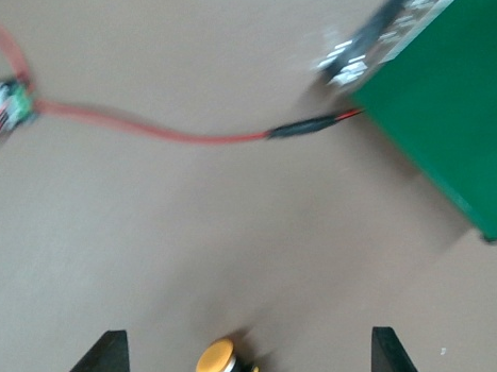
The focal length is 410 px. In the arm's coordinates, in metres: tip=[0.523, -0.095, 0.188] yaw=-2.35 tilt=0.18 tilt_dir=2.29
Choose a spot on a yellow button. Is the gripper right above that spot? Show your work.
Yellow button: pixel (215, 360)
Where the gripper would land: (269, 193)
Error right in the picture ≈ -0.051 m
Error up in the picture ≈ -0.147 m
Picture right, in the arm's axes = (cos(yaw), sin(yaw)) = (cos(-2.35), sin(-2.35)) = (-0.703, -0.711)
Picture up, in the arm's axes = (-sin(yaw), cos(yaw)) = (0.711, -0.703)
Move = error right * picture right + error up * picture up = -0.051 * (-0.703, -0.711) + (-0.147) * (0.711, -0.703) = (-0.069, 0.140) m
Target = tip + move = (0.523, -0.095) + (-0.069, 0.140) = (0.454, 0.045) m
Distance to move = sqrt((-0.069)^2 + 0.140^2) = 0.156 m
Lined up (within 0.02 m)? 0.156 >= 0.02, so no
